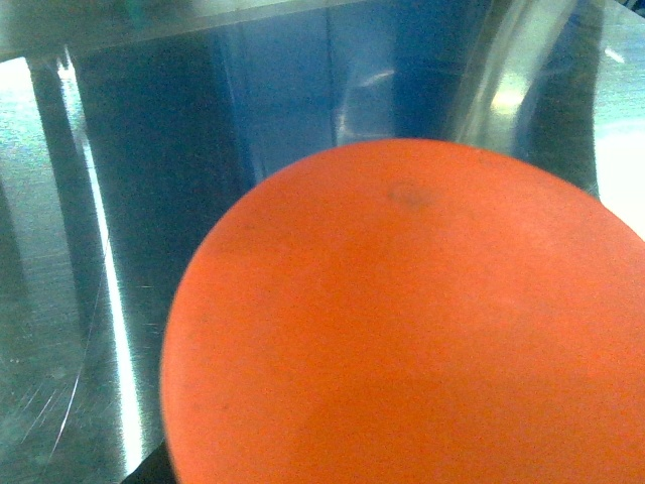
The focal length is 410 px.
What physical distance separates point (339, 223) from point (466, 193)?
0.021m

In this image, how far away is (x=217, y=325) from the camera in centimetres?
5.8

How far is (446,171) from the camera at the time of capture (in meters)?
0.066

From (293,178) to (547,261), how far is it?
42 millimetres

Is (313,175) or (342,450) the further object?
(313,175)

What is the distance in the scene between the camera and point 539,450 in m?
0.048

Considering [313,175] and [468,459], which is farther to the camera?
[313,175]

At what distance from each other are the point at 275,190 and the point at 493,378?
0.044 metres

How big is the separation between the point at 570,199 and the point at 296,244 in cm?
4.5

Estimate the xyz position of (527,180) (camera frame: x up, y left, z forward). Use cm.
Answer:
(1.1, -3.2, 6.6)

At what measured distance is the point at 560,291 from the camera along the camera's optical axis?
0.187 ft

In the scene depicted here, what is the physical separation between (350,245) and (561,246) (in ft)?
0.103

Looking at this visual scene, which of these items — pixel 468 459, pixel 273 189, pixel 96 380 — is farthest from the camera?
pixel 96 380

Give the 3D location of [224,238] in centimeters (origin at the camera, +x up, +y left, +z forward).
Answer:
(0.2, 1.7, 6.4)

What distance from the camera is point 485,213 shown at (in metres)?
0.063

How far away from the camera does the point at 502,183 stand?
0.215 feet

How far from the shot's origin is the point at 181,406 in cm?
5.4

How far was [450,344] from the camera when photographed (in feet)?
0.180

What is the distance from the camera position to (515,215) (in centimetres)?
6.2

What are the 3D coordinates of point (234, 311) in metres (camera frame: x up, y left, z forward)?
(-0.009, 0.014, 0.058)

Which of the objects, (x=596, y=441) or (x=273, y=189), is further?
(x=273, y=189)

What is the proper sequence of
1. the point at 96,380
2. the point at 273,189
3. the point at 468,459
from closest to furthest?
1. the point at 468,459
2. the point at 273,189
3. the point at 96,380
